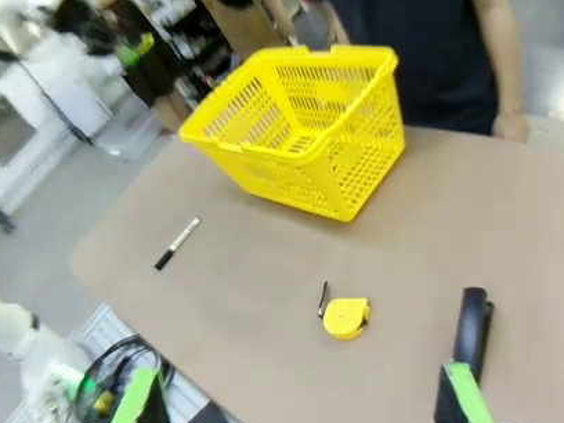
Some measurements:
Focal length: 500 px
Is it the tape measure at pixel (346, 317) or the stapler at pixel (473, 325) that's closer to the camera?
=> The stapler.
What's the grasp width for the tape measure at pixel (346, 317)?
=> Roughly 6.3 cm.
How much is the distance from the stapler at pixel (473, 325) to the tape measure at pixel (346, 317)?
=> Roughly 18.6 cm.
